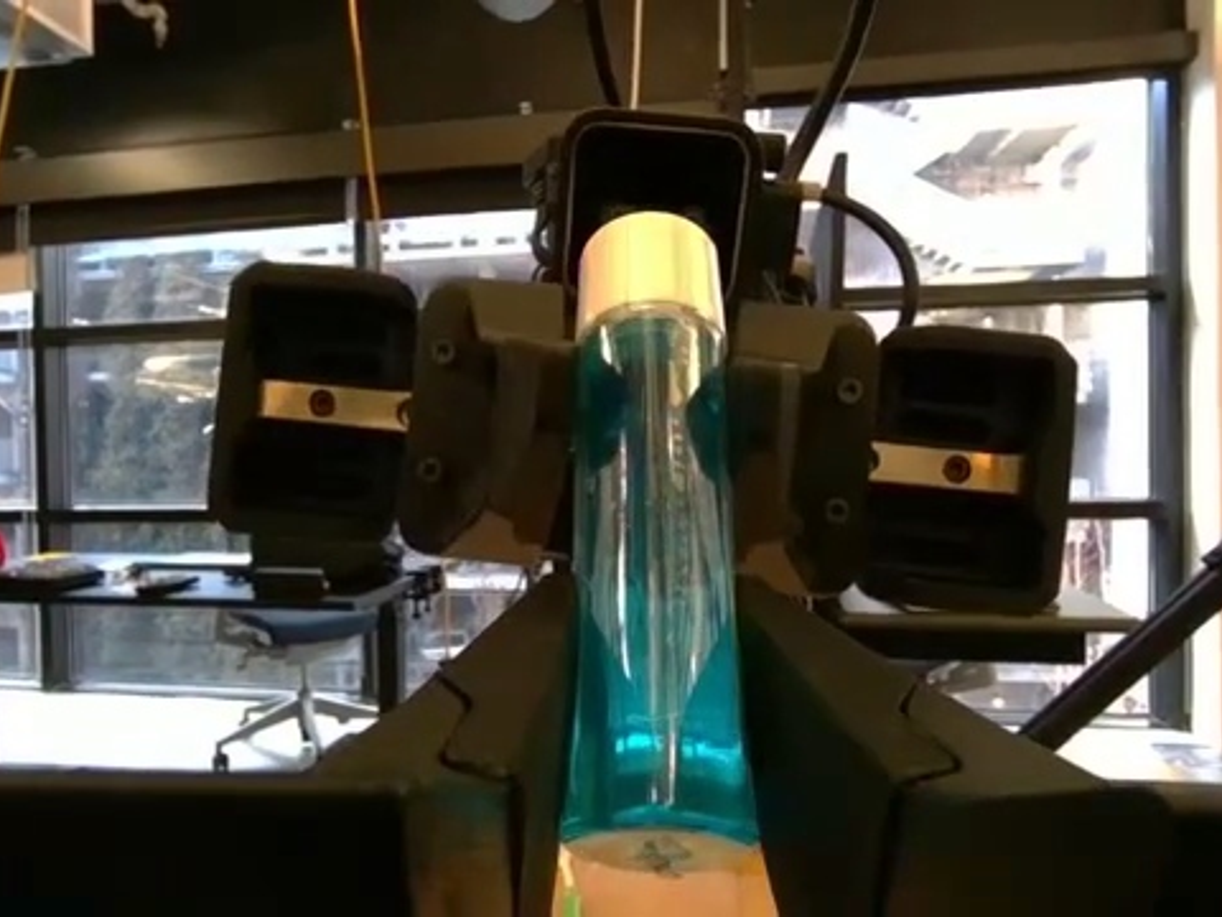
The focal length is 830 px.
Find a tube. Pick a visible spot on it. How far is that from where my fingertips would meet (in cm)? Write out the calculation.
Where the fingertips would meet: at (646, 610), depth ≈ 11.0 cm
Tube: at (660, 798), depth ≈ 8.1 cm
Ahead = object depth − fingertip depth = 8.1 − 11.0 = -2.9 cm
Right of the fingertips ≈ -0.1 cm
Down from the fingertips ≈ 1.4 cm
Distance = √(ahead² + right² + down²) = √((-2.9)² + (-0.1)² + 1.4²) = 3.2 cm
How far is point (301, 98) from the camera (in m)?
3.317
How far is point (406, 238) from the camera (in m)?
3.436
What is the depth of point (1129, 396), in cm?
314.7
